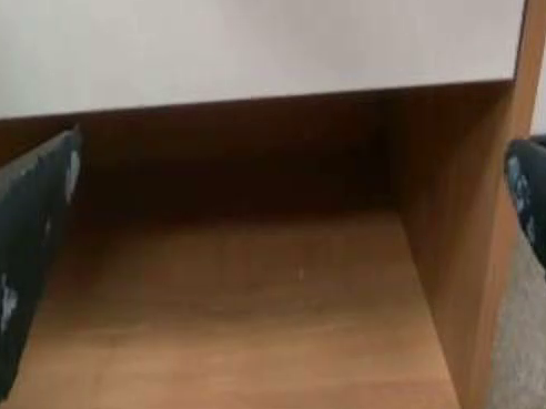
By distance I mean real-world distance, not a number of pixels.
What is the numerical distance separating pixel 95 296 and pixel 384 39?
337mm

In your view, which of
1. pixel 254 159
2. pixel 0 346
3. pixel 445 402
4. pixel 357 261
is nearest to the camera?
pixel 0 346

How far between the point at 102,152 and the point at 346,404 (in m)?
0.36

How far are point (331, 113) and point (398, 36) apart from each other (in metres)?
0.34

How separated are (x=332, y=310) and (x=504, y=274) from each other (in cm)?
16.4

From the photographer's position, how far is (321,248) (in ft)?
1.71

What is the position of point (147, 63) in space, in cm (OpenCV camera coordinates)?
(-6.5, -5.4, 27.0)

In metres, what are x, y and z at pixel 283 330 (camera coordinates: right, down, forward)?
(0.008, 0.079, 0.461)

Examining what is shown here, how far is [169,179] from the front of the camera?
1.996 ft

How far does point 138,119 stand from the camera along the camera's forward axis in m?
0.60

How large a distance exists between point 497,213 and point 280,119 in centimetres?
32.5

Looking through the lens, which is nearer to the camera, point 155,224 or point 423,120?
point 423,120

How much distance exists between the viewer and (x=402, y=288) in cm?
48.5

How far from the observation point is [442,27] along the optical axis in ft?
0.88

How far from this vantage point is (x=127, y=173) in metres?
0.62

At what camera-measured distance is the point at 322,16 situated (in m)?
0.26

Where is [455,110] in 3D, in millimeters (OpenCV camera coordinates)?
(125, -49, 374)

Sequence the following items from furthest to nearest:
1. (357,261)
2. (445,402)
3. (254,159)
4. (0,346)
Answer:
(254,159)
(357,261)
(445,402)
(0,346)

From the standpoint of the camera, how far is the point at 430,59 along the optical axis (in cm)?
27.7

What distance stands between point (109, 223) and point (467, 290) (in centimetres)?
35.6

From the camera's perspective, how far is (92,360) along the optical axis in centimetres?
44.9

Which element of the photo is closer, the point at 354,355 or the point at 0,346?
the point at 0,346

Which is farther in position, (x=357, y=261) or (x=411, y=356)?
(x=357, y=261)
